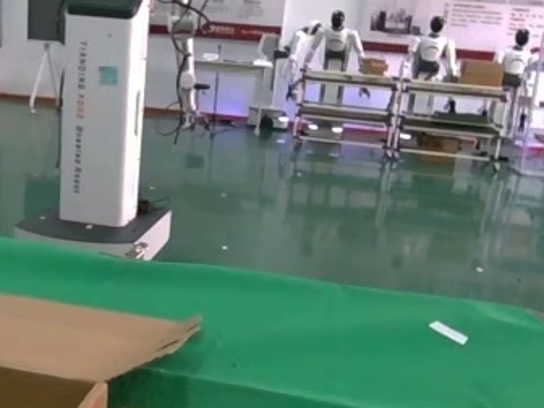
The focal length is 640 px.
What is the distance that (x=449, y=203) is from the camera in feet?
15.319

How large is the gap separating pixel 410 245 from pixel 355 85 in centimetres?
276.2

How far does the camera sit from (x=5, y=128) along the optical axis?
5689 mm

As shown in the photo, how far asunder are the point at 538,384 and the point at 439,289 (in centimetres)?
254.0

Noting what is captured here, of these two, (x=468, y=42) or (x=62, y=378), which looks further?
(x=468, y=42)

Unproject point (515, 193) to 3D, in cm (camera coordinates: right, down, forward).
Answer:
(187.0, -7.7, 511.6)

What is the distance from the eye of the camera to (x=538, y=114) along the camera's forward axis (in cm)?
612.5

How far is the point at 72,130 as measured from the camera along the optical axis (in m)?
2.516

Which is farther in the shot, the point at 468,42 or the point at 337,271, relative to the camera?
the point at 468,42

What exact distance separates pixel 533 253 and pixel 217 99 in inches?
144.01

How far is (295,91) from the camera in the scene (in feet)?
19.819

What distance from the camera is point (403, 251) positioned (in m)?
3.554

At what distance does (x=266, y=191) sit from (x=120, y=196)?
6.453ft

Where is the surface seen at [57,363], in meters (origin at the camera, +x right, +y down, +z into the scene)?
(-0.163, 0.121, 0.464)

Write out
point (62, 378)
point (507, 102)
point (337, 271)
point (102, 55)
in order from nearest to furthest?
point (62, 378), point (102, 55), point (337, 271), point (507, 102)

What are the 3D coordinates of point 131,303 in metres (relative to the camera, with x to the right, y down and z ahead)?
(-0.155, 0.110, 0.688)

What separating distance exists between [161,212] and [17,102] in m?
4.735

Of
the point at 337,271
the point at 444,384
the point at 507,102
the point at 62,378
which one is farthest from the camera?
the point at 507,102

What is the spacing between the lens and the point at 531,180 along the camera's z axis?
5.613 metres

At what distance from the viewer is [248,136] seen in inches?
245.86

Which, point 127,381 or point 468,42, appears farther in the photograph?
point 468,42

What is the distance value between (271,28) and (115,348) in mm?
6209

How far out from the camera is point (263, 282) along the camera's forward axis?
2.537 feet
